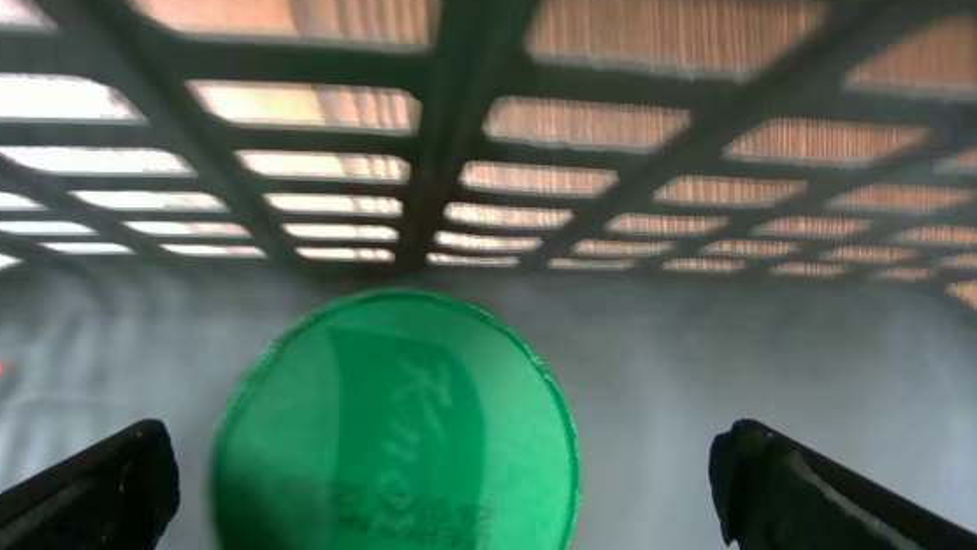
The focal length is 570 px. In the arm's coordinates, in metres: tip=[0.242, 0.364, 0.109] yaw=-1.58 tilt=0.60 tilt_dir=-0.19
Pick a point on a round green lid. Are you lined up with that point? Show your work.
Round green lid: pixel (396, 433)
Spot straight below the gripper: (440, 436)
Gap right in the image ≈ -0.009 m
Gap up in the image ≈ 0.000 m
Image right, in the arm's axes = (cos(yaw), sin(yaw)) = (cos(-1.58), sin(-1.58)) = (-0.009, -1.000)
Image up, in the arm's axes = (-sin(yaw), cos(yaw)) = (1.000, -0.009)
Move = gap right * image right + gap up * image up = -0.009 * (-0.009, -1.000) + 0.000 * (1.000, -0.009) = (0.000, 0.009) m
Target = tip + move = (0.242, 0.364) + (0.000, 0.009) = (0.242, 0.373) m
Distance to move = sqrt(0.000^2 + 0.009^2) = 0.009 m
Lined up (within 0.02 m)? 0.009 < 0.02, so yes
